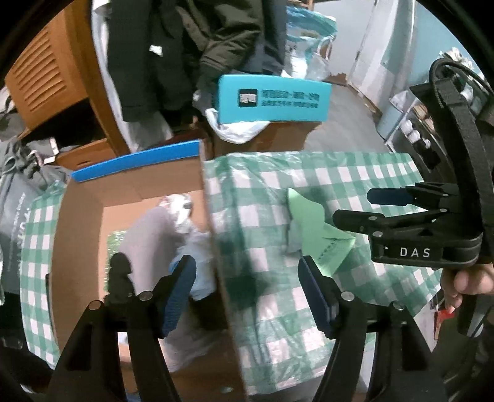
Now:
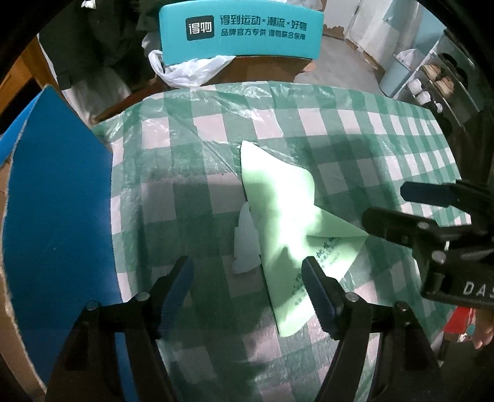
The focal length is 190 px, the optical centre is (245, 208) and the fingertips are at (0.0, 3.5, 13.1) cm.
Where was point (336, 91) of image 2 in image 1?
[337, 156]
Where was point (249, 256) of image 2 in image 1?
[296, 245]
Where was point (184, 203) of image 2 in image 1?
[262, 218]
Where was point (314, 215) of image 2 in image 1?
[325, 227]
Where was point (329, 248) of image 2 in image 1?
[334, 244]
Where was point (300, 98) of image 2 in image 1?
[316, 162]
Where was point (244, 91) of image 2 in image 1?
[286, 157]
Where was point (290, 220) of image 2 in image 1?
[313, 229]
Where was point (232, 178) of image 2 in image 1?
[284, 207]
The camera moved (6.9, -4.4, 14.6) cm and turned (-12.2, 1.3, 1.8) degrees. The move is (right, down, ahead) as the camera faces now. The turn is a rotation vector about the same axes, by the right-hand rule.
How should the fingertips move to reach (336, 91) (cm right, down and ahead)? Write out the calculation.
Match in image 1: (337, 156)
Lens distortion: too large to triangulate
Depth by eye ≈ 19.5 cm
Right of the camera ≈ 11.9 cm
Down from the camera ≈ -15.4 cm
Offset = (right, down, depth) - fingertips = (11.9, -15.4, 19.5) - (0.0, 3.5, 13.1) = (11.9, -18.9, 6.4) cm
If I closed now, would that point be between the fingertips? no
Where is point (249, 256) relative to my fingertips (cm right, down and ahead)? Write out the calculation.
Match in image 1: (296, 245)
Lens distortion: small
Without the rotation = (296, 245) rotated by (12.2, -1.3, -1.8) degrees = (291, 202)
Shift in y = 202 - 256 = -54 px
Pixels from centre = 202 - 208 = -6 px
Depth = (focal length * move down - pixels from centre * move ahead) / shift = (190 * (-4.4) - (-6) * 14.6) / (-54) = (-836 - (-87.6)) / (-54) = -748.4 / (-54) = 13.9 cm
Right of the camera = (x - centre x) * depth / focal length = (249 - 245) * 13.9 / 190 = 0.3 cm
Down from the camera = (y - centre y) * depth / focal length = (256 - 208) * 13.9 / 190 = 3.5 cm
Offset = (right, down, depth) - fingertips = (0.3, 3.5, 13.9) - (0.0, 3.5, 13.1) = (0.3, 0.0, 0.8) cm
If I closed now, would that point be between the fingertips? maybe
